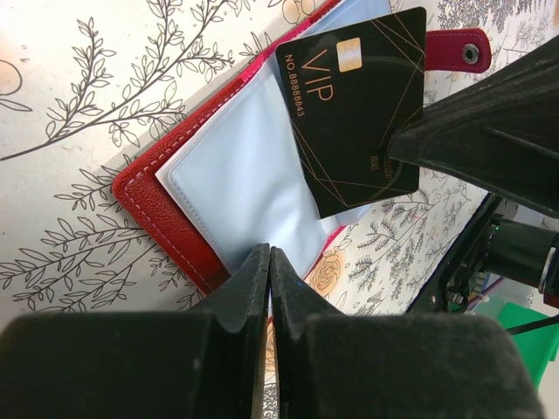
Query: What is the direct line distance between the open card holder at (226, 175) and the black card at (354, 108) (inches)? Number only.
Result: 2.3
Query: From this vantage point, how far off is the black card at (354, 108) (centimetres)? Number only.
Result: 14.0
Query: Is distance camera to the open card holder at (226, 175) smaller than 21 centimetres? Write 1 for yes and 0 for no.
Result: 1
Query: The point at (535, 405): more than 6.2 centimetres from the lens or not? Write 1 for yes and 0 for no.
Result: 0
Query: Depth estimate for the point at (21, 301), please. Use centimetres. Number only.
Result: 9.7
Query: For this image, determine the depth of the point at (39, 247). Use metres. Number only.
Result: 0.097
